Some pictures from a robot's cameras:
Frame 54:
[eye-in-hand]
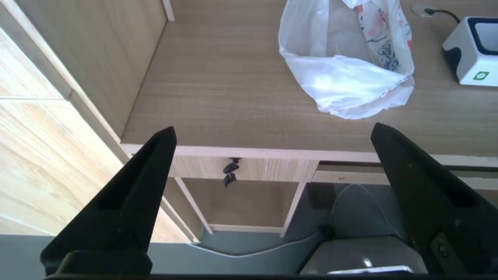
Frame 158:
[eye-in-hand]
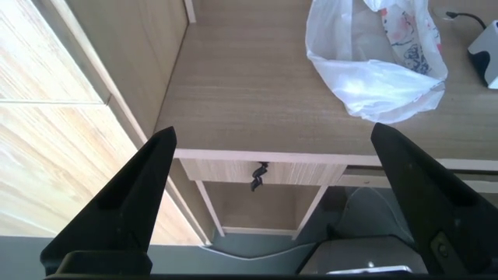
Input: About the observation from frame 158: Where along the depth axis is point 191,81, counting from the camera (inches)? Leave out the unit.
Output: 18
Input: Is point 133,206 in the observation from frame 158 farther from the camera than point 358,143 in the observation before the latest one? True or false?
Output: false
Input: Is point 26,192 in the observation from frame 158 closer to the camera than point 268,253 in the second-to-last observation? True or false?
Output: true
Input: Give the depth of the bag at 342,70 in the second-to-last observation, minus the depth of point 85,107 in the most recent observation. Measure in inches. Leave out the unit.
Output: 3
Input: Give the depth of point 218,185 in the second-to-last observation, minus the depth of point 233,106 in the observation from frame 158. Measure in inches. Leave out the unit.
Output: 22
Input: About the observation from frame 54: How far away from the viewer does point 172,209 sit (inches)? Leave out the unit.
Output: 26
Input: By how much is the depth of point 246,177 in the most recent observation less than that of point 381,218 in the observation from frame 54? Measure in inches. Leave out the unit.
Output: 21
